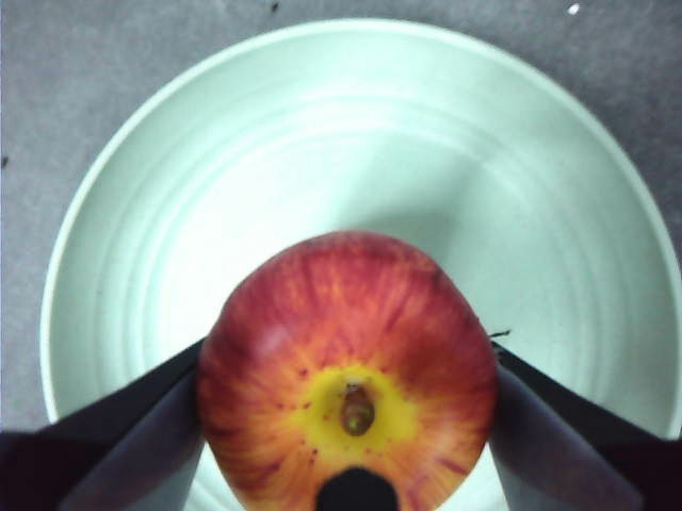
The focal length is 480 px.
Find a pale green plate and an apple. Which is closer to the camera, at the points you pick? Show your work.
Pale green plate: at (410, 132), depth ~ 16.9 cm
Apple: at (346, 357), depth ~ 9.1 cm
Compare the depths: 9.1 < 16.9
Closer: apple
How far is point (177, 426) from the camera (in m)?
0.10
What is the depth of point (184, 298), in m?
0.17
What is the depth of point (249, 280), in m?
0.10
